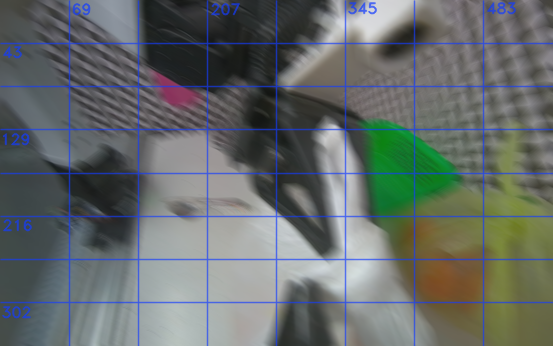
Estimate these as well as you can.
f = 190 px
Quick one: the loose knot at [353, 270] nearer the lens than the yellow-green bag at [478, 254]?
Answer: yes
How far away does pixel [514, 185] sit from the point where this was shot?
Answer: 11.4 inches
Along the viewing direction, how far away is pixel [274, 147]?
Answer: 4.7 inches
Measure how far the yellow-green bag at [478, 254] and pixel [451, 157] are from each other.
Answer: 10.7 inches
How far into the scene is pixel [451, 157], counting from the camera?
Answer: 18.7 inches
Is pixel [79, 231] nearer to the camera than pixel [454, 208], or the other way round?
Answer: pixel [454, 208]
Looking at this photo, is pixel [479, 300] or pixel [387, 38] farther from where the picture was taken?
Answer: pixel [479, 300]
